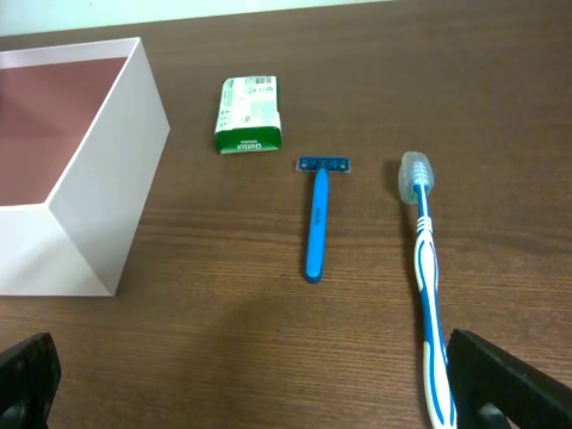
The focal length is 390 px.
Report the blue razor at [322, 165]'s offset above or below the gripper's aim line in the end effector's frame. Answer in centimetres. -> The gripper should go 2.3cm down.
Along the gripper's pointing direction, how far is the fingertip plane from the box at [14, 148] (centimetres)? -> Still 32.0cm.
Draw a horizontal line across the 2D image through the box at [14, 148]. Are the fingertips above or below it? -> In the 2D image, the fingertips are below the box at [14, 148].
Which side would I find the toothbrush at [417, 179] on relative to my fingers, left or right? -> That's right.
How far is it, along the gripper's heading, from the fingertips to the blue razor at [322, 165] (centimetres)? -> I'd say 22.7cm.
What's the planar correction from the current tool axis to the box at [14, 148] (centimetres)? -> It's 24.1cm to the left and 3.4cm down in the gripper's frame.
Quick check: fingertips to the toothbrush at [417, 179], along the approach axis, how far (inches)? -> Still 7.2in.
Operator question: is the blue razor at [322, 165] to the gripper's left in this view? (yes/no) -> No.
